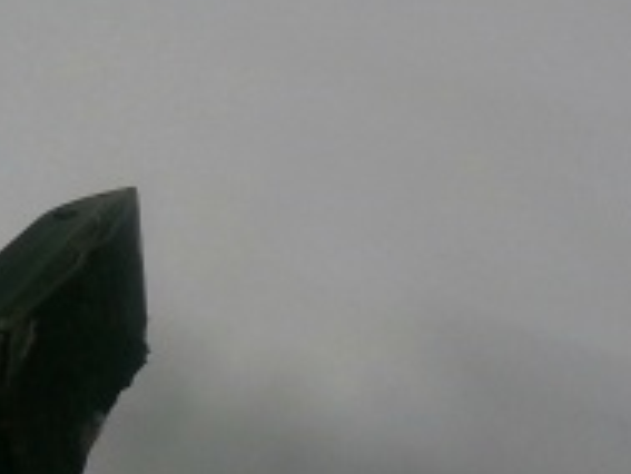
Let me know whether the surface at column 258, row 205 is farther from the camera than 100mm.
Yes.
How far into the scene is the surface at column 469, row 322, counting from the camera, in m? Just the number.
0.162
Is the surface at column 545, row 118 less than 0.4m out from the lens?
Yes.
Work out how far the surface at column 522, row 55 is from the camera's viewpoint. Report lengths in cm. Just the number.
24.4
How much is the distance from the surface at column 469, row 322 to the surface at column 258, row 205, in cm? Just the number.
5.6
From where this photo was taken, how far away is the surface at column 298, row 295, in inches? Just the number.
6.3
